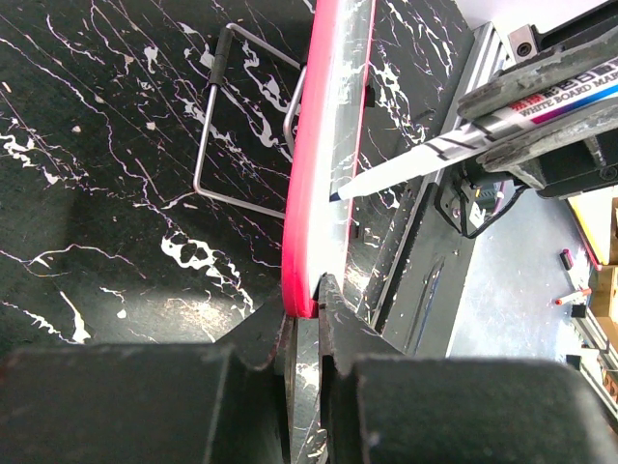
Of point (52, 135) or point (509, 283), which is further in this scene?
point (509, 283)

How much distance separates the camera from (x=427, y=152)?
0.12m

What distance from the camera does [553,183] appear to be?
162 mm

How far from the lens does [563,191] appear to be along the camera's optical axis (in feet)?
0.54

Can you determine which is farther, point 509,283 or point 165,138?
point 509,283

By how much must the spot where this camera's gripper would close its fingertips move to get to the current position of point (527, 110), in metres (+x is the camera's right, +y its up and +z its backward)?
(0.065, 0.056, 0.041)

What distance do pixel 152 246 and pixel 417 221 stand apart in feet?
1.06

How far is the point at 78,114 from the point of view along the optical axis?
0.25m

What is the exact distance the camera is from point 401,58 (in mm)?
483

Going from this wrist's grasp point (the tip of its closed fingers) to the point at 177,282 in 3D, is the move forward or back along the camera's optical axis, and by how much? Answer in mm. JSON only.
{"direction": "forward", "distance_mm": 128}

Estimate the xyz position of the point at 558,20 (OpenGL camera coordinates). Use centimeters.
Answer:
(42.2, 36.5, -63.4)

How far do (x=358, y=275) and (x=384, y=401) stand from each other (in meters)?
0.36

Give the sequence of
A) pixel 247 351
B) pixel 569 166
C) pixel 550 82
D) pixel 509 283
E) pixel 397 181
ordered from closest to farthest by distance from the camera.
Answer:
pixel 247 351, pixel 550 82, pixel 397 181, pixel 569 166, pixel 509 283

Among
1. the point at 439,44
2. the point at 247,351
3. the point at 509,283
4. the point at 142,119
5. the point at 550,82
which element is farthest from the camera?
the point at 509,283

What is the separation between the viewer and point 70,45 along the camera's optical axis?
24.8 centimetres

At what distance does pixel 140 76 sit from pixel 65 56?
47 mm

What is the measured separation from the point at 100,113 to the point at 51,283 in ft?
0.39

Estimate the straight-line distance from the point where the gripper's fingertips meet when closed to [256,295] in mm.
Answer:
177

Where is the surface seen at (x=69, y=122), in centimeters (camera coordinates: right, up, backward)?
(-15.8, 7.4, -24.4)

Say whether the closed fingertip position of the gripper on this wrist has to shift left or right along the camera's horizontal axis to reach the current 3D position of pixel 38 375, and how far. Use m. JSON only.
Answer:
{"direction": "left", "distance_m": 0.022}

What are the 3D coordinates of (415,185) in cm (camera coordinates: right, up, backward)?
(13.4, 6.4, -47.9)

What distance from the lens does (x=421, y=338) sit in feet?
1.47

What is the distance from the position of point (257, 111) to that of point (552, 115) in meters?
0.27

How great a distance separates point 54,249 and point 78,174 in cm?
5.1

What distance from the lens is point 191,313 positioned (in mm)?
282

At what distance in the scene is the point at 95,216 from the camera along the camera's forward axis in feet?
0.81

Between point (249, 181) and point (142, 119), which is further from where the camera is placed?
point (249, 181)
